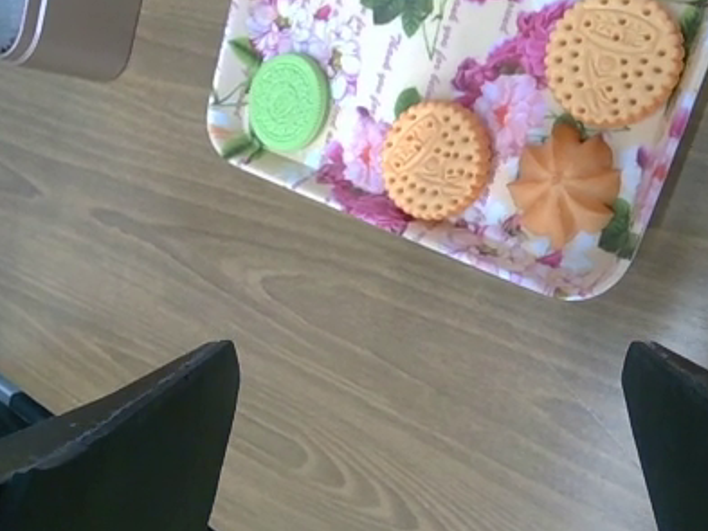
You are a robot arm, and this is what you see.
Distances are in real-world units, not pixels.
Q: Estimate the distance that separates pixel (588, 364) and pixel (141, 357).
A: 0.259 meters
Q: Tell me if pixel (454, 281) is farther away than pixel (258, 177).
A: No
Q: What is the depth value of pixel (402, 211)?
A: 0.296 meters
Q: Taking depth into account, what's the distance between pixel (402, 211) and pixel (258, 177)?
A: 0.089 meters
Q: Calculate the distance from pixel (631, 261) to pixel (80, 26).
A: 0.295 meters
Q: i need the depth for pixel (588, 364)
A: 0.260 meters
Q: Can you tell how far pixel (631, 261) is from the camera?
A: 0.248 meters
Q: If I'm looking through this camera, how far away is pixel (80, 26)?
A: 0.373 meters
